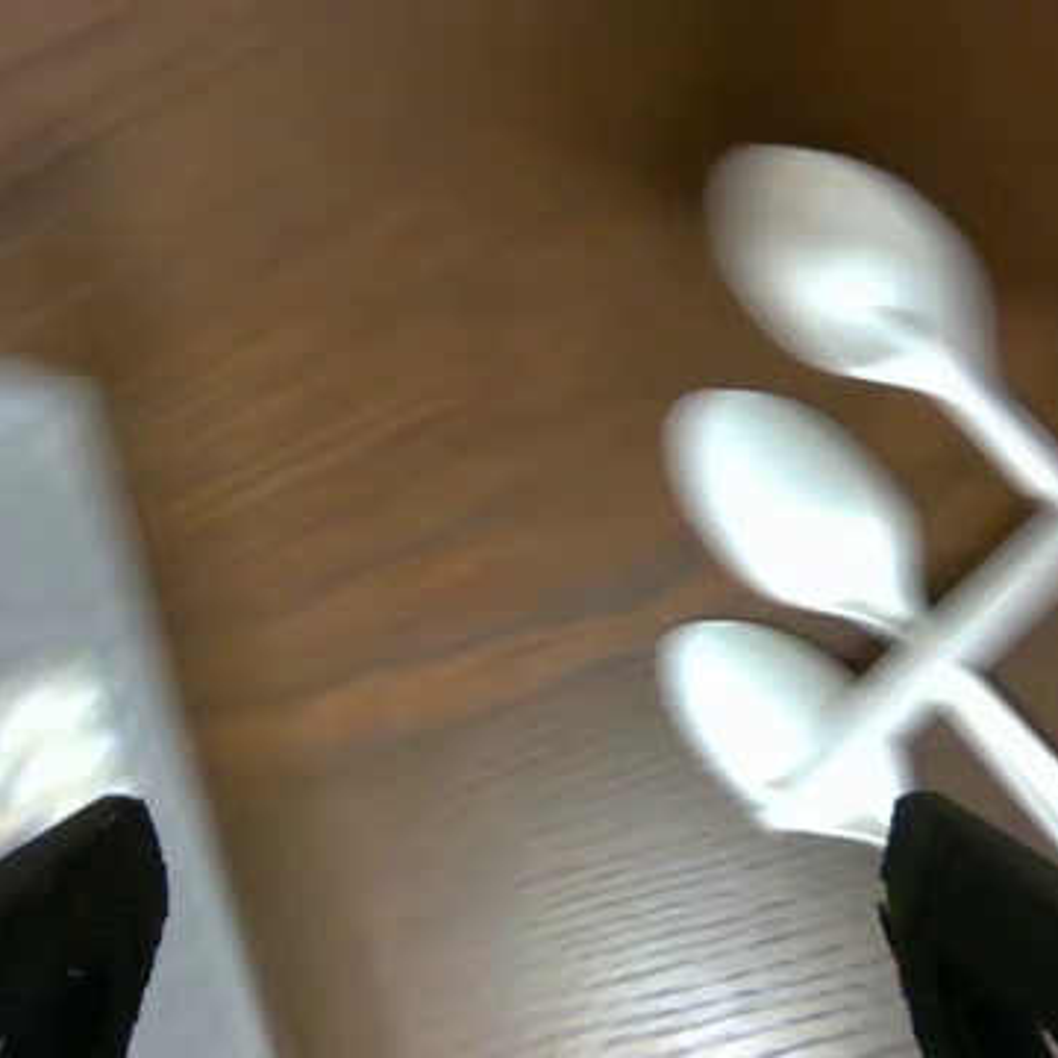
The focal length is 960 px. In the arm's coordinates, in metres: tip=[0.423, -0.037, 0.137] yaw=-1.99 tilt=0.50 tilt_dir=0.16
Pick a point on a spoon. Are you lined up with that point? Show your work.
Spoon: at (780, 483)
Spot straight below the gripper: (681, 658)
Error right in the image ≈ 0.023 m
Error up in the image ≈ 0.043 m
Image right, in the arm's axes = (cos(yaw), sin(yaw)) = (cos(-1.99), sin(-1.99)) = (-0.407, -0.913)
Image up, in the arm's axes = (-sin(yaw), cos(yaw)) = (0.913, -0.407)
Move = error right · image right + error up · image up = 0.023 · (-0.407, -0.913) + 0.043 · (0.913, -0.407) = (0.030, -0.038) m
New position = tip + move = (0.423, -0.037) + (0.030, -0.038) = (0.453, -0.075) m
Length of the move = √(0.030² + (-0.038)²) = 0.048 m
Lined up (within 0.02 m)? 0.048 ≥ 0.02, so no
